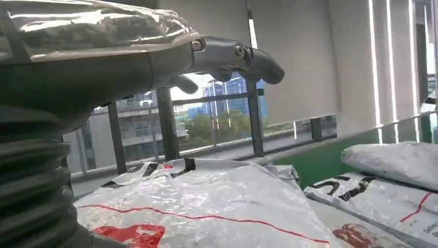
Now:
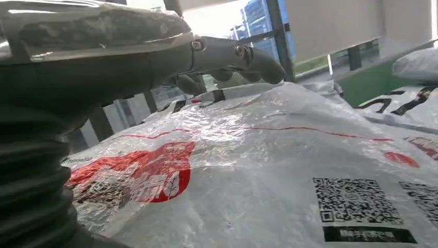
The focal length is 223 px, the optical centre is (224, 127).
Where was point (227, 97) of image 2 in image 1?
[197, 167]
